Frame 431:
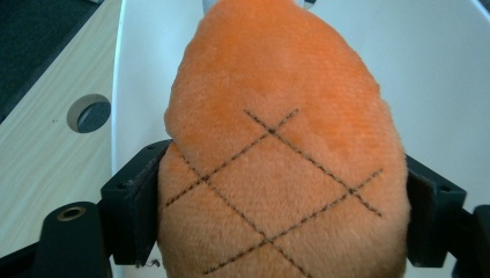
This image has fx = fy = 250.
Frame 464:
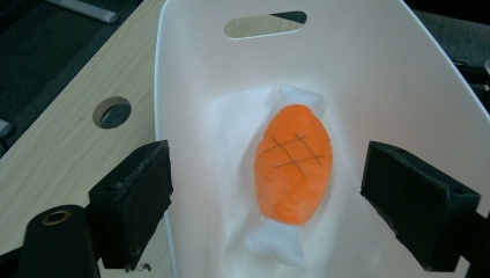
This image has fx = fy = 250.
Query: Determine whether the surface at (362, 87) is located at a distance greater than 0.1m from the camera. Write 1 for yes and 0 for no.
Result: 1
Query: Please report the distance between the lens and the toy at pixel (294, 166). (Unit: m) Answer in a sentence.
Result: The distance from the camera to the toy at pixel (294, 166) comes out to 0.233m.
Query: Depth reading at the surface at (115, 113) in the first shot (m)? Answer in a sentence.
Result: The distance from the camera to the surface at (115, 113) in the first shot is 0.110m.
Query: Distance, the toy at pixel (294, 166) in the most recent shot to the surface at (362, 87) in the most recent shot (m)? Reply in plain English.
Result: Straight-line distance, the toy at pixel (294, 166) in the most recent shot to the surface at (362, 87) in the most recent shot: 0.116m.
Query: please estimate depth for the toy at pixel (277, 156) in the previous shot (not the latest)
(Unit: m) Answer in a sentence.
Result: Seen from the camera, the toy at pixel (277, 156) in the previous shot (not the latest) lies at a depth of 0.061m.
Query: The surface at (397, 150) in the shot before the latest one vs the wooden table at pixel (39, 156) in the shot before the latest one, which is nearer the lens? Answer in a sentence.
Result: Depth-wise, of the surface at (397, 150) in the shot before the latest one and the wooden table at pixel (39, 156) in the shot before the latest one, the nearer is the surface at (397, 150) in the shot before the latest one.
